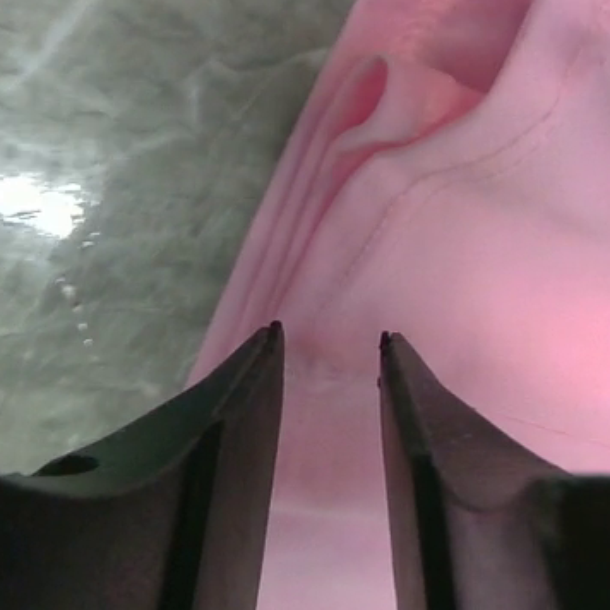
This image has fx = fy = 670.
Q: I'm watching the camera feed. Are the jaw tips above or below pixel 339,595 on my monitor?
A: above
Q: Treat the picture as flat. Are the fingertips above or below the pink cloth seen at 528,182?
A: below
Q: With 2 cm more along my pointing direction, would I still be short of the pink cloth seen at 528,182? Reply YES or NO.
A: YES
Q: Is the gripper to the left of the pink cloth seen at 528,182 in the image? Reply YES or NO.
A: YES
